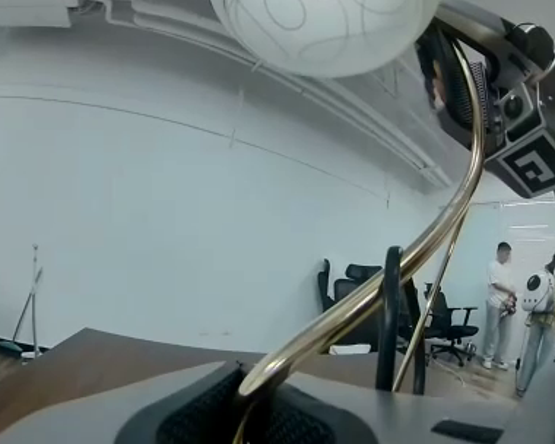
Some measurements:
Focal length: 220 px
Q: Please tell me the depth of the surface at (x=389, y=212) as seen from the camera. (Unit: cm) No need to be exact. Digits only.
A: 312
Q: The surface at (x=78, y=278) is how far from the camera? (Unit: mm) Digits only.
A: 1207
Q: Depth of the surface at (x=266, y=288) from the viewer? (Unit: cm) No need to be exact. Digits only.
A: 201
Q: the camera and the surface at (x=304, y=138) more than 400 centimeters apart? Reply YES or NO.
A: NO
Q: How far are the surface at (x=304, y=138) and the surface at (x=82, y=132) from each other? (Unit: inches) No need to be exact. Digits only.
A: 83
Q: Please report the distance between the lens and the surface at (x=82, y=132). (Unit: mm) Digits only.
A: 1287
